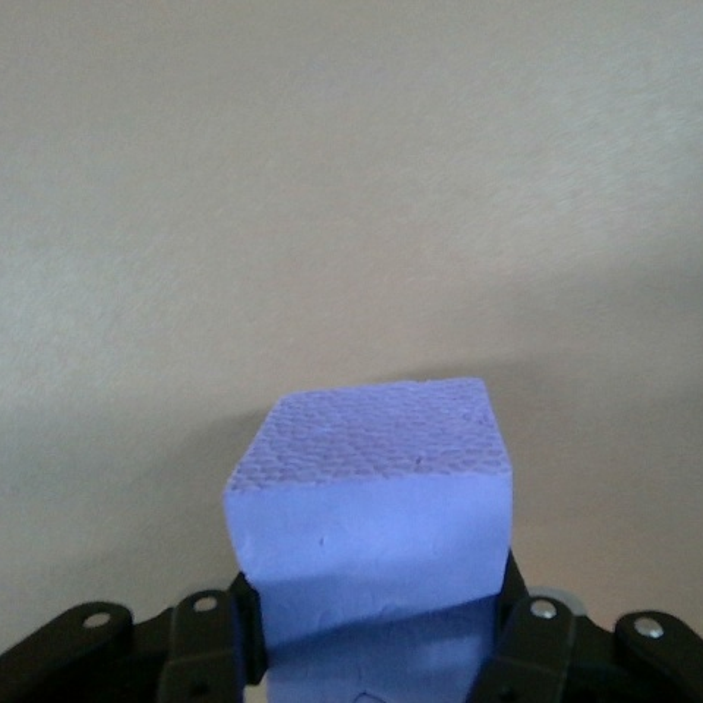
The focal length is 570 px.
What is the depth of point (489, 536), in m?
0.119
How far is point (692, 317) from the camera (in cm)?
22.9
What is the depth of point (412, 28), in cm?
20.6
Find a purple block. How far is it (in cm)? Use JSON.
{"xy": [368, 491], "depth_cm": 11.5}
